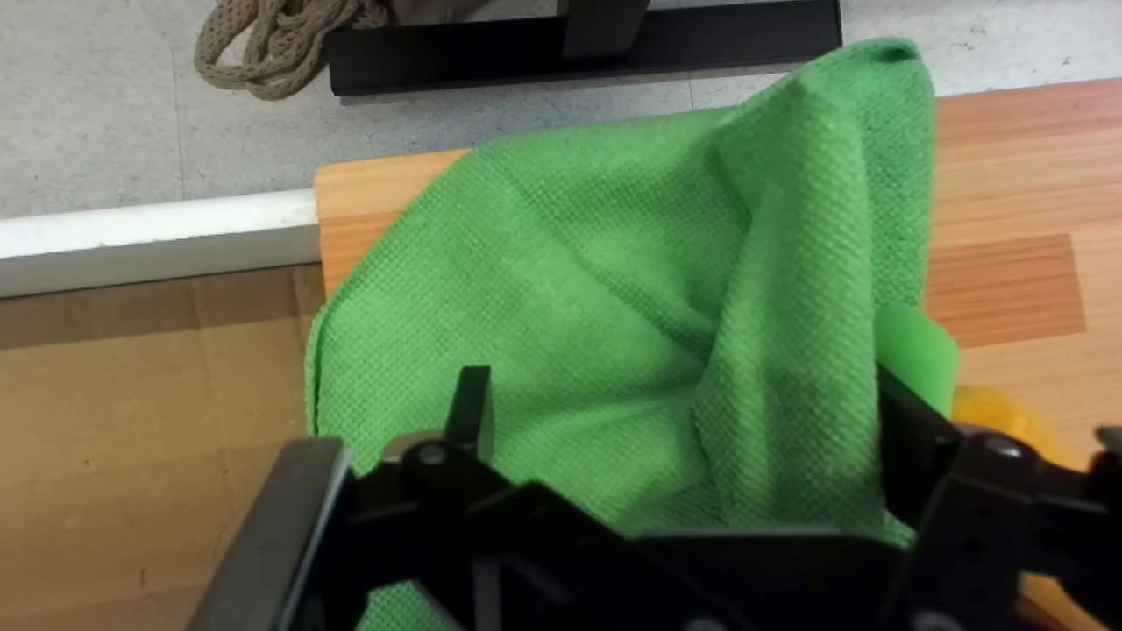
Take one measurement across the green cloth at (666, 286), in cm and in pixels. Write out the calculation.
True size: about 15.8 cm
Endpoints: (343, 284), (921, 288)
Size in pixels = sqrt((921 - 343)^2 + (288 - 284)^2) = 578 px
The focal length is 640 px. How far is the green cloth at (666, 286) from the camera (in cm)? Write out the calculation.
Distance = focal length * true size / size in pixels = 640 * 15.8 / 578 = 17.5 cm
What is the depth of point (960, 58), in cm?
80.0
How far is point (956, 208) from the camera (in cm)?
20.4
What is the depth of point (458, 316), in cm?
18.7
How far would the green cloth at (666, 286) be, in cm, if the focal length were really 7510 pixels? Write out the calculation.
Distance = focal length * true size / size in pixels = 7510 * 15.8 / 578 = 205.3 cm
